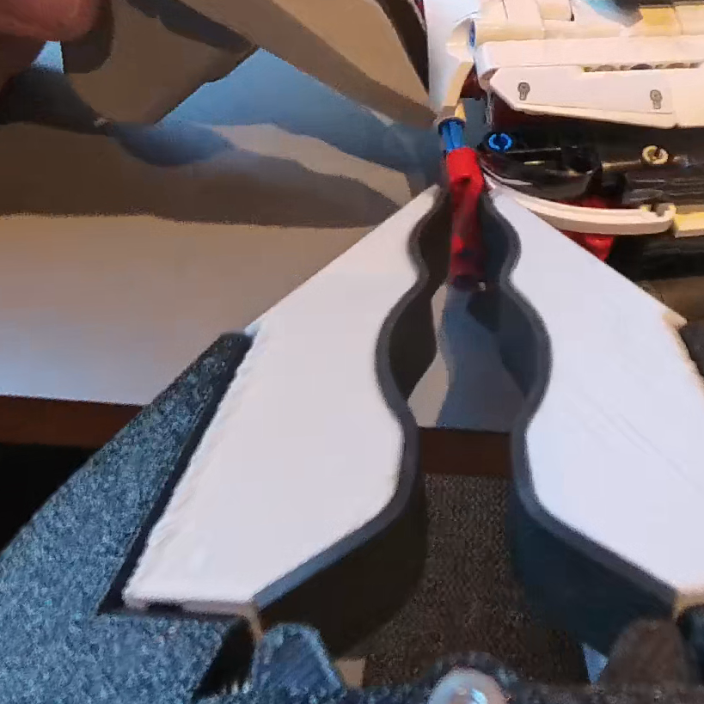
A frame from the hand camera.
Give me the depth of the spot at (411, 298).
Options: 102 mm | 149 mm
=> 102 mm
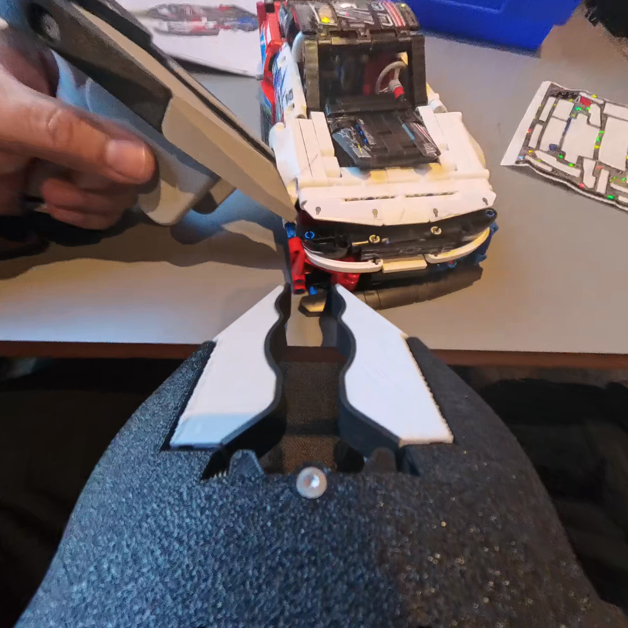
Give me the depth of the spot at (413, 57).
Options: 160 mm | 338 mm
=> 160 mm
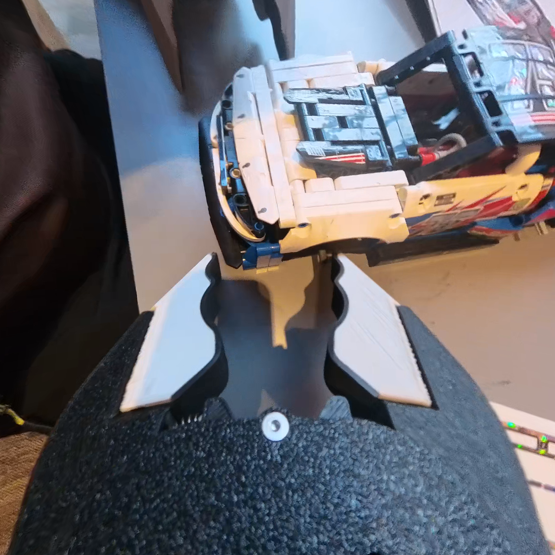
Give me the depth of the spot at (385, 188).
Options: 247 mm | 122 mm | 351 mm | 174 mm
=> 122 mm
